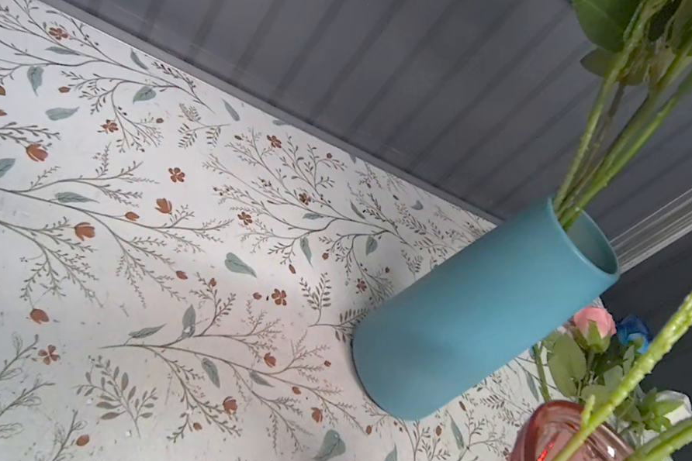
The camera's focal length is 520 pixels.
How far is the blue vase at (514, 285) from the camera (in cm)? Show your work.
Real size ≈ 22.1 cm
Opposite edges: (364, 388), (598, 228)
Size in pixels = √((598 - 364)² + (388 - 228)²) = 283 px
Depth = focal length · real size / size in pixels = 520 · 22.1 / 283 = 40.6 cm
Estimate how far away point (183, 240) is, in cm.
44.7
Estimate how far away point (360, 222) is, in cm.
60.2
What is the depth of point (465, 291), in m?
0.391
